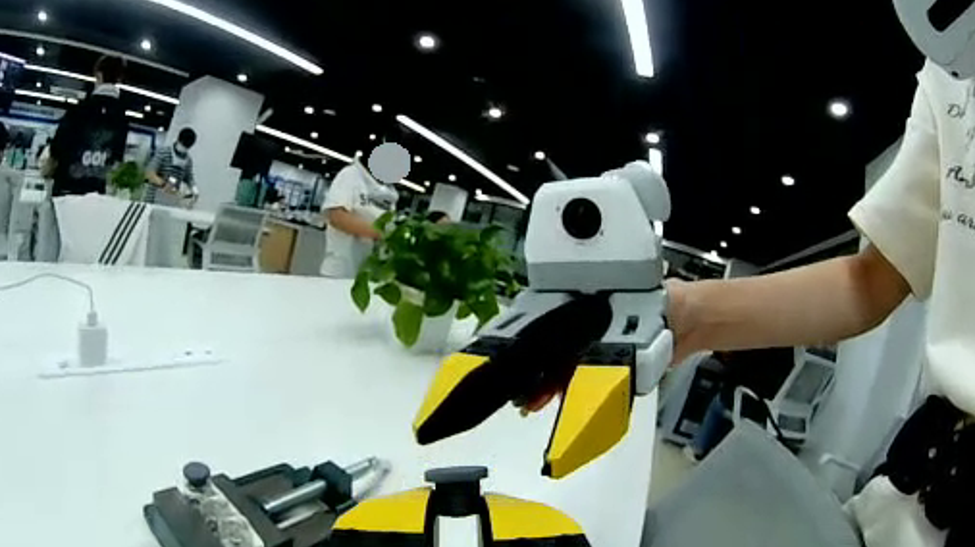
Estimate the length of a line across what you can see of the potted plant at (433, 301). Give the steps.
True size ≈ 24.5 cm
Endpoints: (429, 344), (442, 225)
Apparent size = √((442 - 429)² + (344 - 225)²) = 120 px
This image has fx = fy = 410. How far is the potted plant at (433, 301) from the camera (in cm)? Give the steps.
Depth = focal length · true size / apparent size = 410 · 24.5 / 120 = 83.7 cm
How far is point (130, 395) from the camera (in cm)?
34.0
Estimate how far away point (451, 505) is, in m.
0.107
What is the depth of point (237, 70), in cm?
423.8
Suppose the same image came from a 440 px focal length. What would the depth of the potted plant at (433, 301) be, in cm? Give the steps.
Depth = focal length · true size / apparent size = 440 · 24.5 / 120 = 89.8 cm
